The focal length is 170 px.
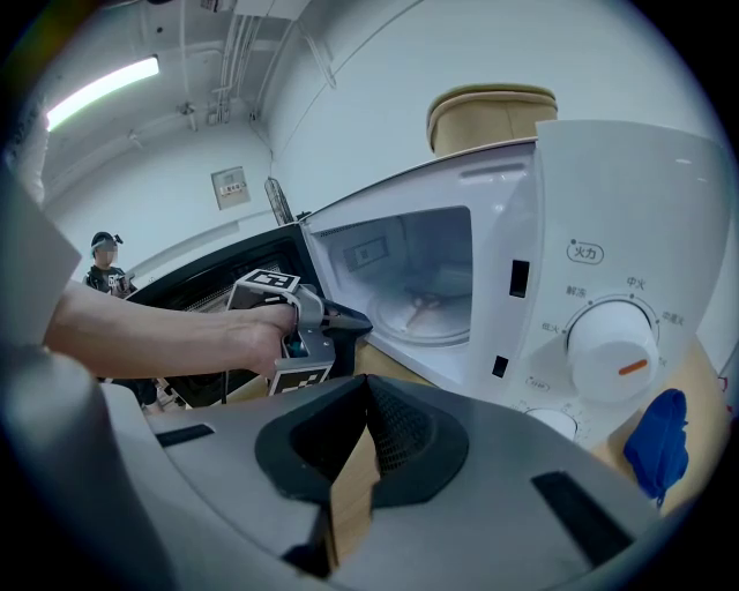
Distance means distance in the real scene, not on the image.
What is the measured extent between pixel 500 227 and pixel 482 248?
0.68 inches

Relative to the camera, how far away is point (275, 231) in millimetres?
271

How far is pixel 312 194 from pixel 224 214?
58.99 inches

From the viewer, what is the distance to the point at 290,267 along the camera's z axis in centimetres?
31.3

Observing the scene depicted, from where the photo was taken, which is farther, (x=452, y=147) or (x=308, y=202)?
(x=308, y=202)

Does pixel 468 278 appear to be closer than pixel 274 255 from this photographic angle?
No

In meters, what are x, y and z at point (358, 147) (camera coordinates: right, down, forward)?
(-0.063, -0.954, 0.965)

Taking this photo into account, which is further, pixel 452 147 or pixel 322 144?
pixel 322 144

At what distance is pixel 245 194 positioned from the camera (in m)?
2.044

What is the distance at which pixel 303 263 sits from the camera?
0.323 m

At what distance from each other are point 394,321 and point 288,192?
2.509 m

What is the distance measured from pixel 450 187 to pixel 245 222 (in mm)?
2920

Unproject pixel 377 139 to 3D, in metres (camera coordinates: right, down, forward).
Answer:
(0.053, -0.901, 0.842)

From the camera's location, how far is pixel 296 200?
1.956m

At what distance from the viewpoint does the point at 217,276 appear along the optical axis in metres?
0.226

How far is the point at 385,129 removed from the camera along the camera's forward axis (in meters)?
0.775

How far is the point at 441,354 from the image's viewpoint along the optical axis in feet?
0.706

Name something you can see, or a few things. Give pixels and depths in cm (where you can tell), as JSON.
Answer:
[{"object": "white dial", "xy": [612, 348]}, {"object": "turntable plate", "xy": [422, 313], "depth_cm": 30.0}]
